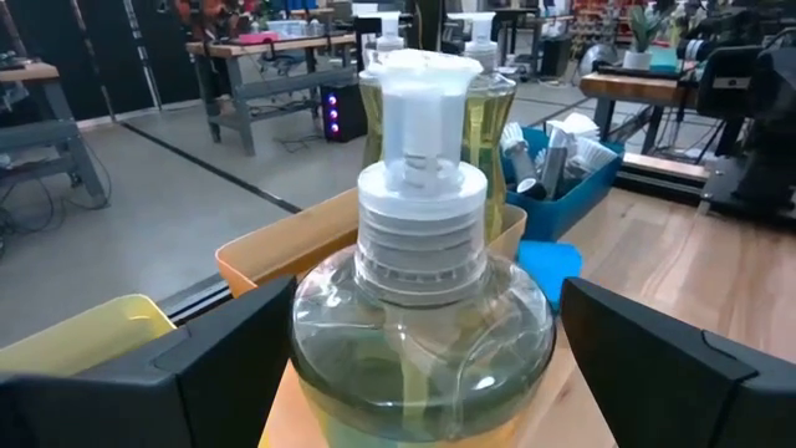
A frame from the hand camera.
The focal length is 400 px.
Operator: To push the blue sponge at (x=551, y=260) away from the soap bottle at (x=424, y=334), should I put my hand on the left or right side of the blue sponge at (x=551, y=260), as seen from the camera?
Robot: left
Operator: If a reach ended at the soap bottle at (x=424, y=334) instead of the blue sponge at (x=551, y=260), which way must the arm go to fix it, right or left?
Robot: right
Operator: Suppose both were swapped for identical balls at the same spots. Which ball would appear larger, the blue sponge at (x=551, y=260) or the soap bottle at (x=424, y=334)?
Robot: the soap bottle
